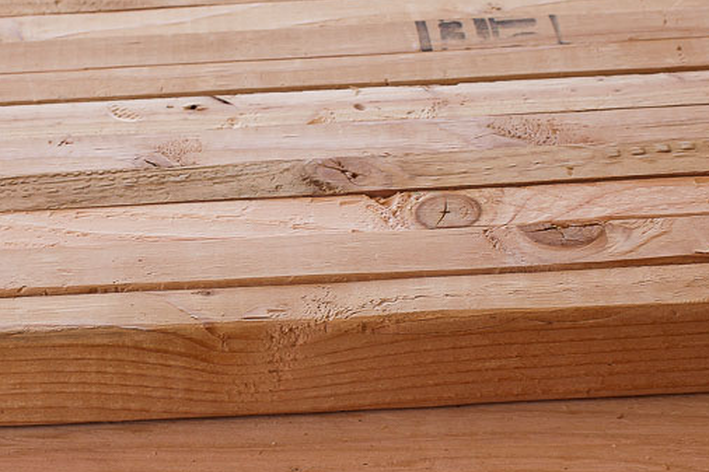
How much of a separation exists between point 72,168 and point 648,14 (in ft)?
1.40

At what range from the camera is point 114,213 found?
796 mm

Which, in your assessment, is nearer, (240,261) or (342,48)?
(240,261)

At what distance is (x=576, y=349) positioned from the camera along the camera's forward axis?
0.77 m

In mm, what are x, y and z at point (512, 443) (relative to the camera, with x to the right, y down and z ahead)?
(86, 114, 770)

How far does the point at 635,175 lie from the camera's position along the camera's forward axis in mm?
841

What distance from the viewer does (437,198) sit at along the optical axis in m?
0.82

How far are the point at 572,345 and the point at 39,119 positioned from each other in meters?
0.36

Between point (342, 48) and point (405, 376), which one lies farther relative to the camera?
point (342, 48)

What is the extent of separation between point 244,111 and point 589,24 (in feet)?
0.86

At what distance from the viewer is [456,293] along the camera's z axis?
755mm

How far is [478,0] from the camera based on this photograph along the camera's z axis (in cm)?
98

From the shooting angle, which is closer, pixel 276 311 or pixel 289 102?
pixel 276 311

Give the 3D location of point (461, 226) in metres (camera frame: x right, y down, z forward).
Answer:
(0.06, -0.01, 0.80)

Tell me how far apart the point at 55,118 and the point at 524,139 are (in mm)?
303

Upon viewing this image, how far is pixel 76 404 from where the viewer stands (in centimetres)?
76

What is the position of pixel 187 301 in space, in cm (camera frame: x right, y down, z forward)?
(-9, 4, 74)

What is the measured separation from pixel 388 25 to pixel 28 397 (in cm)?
38

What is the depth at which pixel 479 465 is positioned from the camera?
756 millimetres

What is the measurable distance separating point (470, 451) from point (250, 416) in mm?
125

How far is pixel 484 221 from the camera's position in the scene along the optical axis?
80cm
